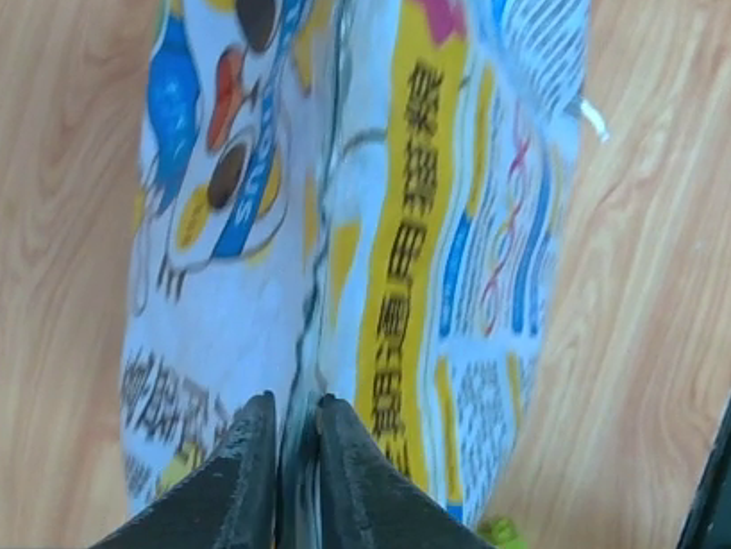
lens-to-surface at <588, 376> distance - 15.7in
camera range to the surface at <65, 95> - 16.6in
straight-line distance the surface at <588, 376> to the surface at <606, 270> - 2.1in
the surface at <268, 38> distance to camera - 8.7in
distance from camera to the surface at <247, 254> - 7.7in
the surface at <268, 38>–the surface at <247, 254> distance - 2.6in
